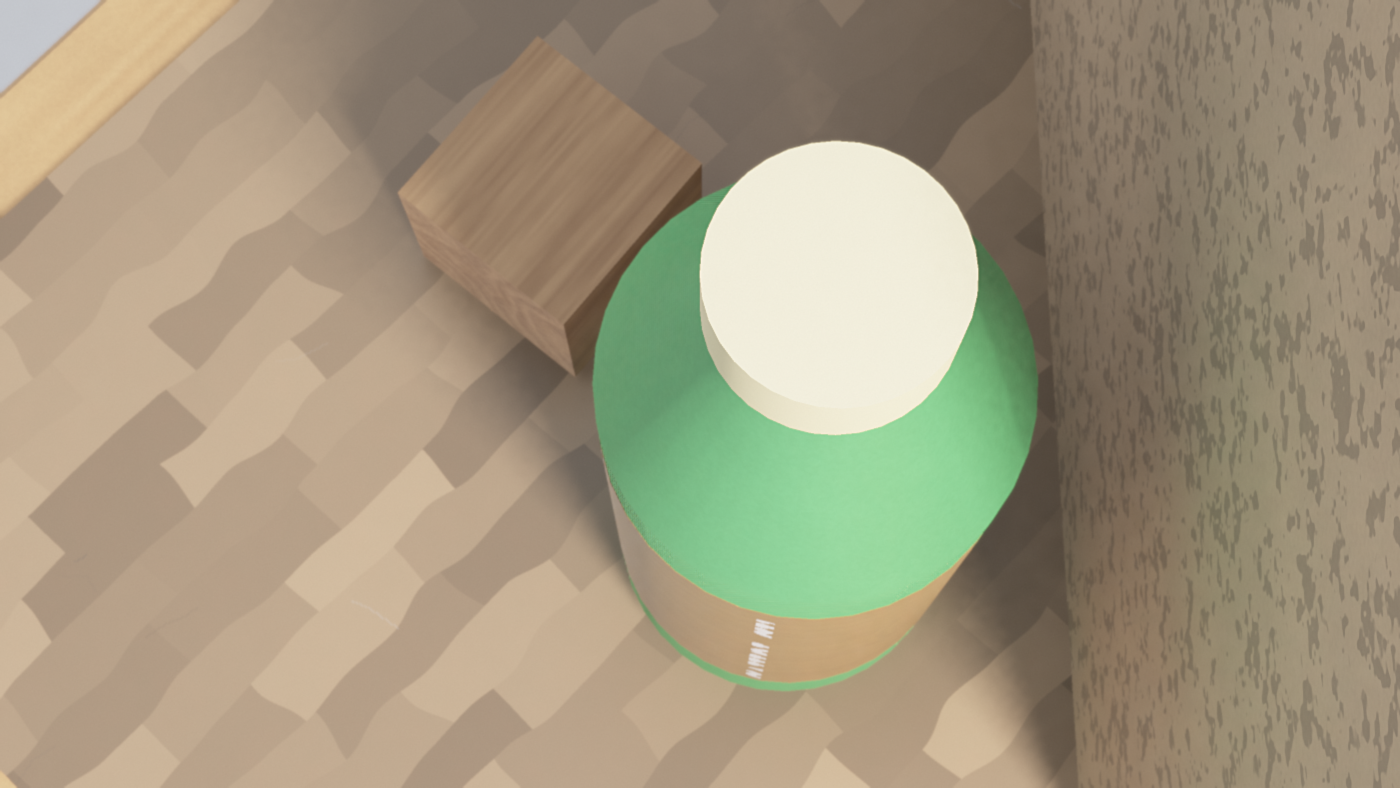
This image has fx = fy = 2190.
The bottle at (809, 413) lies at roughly 0.237 m from the camera.
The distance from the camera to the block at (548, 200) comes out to 0.368 m.
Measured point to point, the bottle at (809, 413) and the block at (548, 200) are 0.141 m apart.
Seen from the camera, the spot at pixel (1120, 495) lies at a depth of 0.339 m.
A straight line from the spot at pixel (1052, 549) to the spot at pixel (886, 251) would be 0.166 m long.
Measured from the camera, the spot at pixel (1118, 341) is 0.338 m away.
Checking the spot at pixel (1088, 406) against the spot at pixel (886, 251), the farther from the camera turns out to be the spot at pixel (1088, 406).
